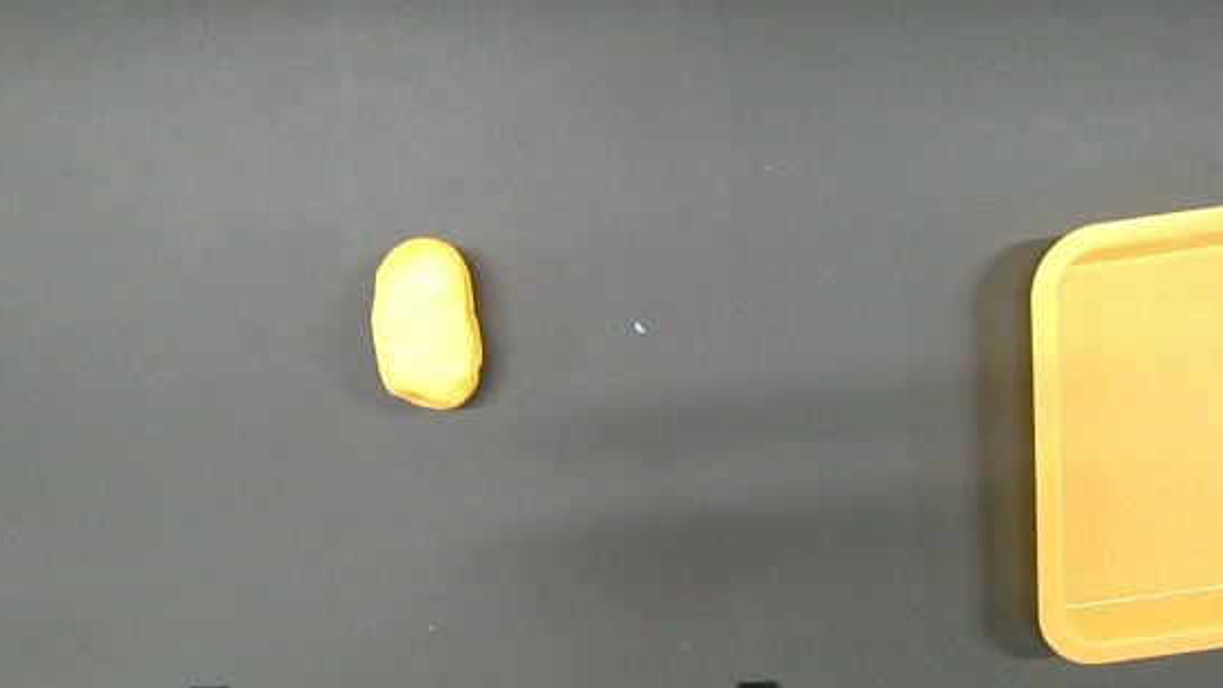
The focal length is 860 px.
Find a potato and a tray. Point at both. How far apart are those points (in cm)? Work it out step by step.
Potato: pixel (423, 321), depth ≈ 45.5 cm
Tray: pixel (1047, 454), depth ≈ 48.7 cm
Offset across the image ≈ 35.9 cm
Depth offset = 48.7 − 45.5 = 3.2 cm
Distance = √(offset across the image² + depth offset²) = √(35.9² + 3.2²) = 36.0 cm
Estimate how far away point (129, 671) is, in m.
0.54
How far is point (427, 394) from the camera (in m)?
0.47
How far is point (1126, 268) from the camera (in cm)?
49.1
